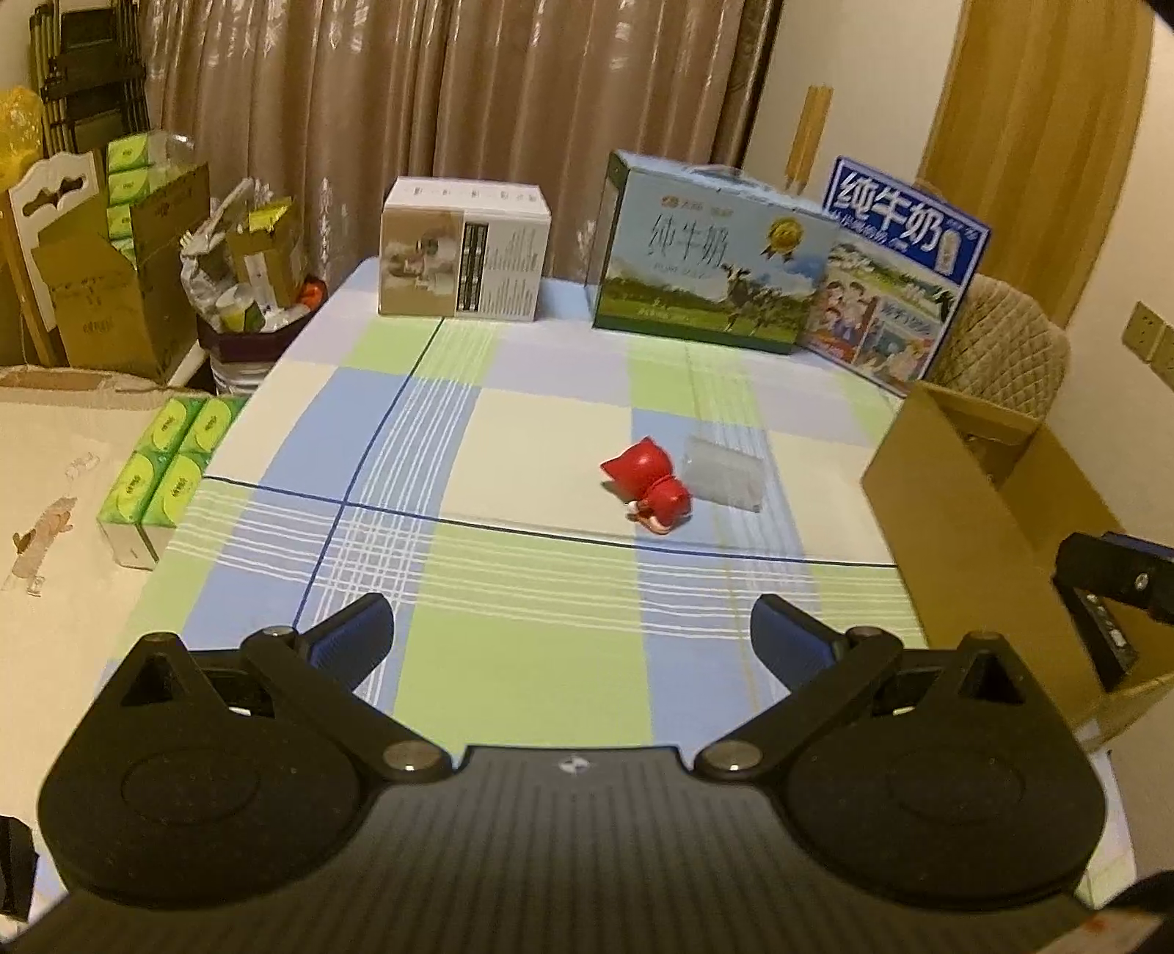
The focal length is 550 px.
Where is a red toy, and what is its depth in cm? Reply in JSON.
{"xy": [642, 472], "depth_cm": 41.3}
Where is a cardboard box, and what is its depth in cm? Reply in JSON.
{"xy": [462, 246], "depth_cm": 54.4}
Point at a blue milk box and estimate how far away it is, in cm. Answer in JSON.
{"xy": [698, 253], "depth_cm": 58.1}
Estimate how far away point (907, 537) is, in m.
0.41
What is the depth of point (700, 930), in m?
0.04
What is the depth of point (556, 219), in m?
1.45
